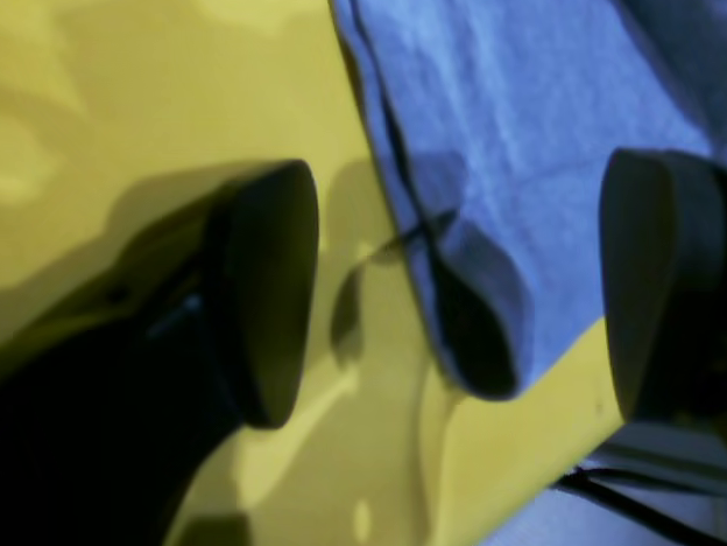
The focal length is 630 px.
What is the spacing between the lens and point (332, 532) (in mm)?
123

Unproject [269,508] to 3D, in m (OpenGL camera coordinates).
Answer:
(-0.015, -0.041, -0.118)

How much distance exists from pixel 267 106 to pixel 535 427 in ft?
0.338

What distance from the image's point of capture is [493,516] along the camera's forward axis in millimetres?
150

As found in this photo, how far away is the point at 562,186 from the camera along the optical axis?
0.511 ft

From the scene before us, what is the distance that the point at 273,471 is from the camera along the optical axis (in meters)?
0.118

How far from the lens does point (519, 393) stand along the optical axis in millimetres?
148

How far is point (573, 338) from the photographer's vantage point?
15.5 centimetres

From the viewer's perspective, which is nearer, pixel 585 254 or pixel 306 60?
pixel 306 60

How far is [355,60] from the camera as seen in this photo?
0.395 feet

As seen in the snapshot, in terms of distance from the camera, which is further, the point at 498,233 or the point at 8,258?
the point at 498,233

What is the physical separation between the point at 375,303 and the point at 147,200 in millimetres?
47

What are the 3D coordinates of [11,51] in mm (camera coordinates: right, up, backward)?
(-47, 30, -94)

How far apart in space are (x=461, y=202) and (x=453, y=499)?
6.5 centimetres

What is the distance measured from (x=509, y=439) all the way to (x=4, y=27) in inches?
5.02

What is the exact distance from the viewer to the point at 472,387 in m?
0.141

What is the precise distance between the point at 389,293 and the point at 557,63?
0.254 feet

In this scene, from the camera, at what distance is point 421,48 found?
0.126 meters

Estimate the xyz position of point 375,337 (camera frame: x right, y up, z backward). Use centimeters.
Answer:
(0.3, -1.3, -12.9)

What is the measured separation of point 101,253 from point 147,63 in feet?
0.097

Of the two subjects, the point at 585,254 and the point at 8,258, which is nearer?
the point at 8,258
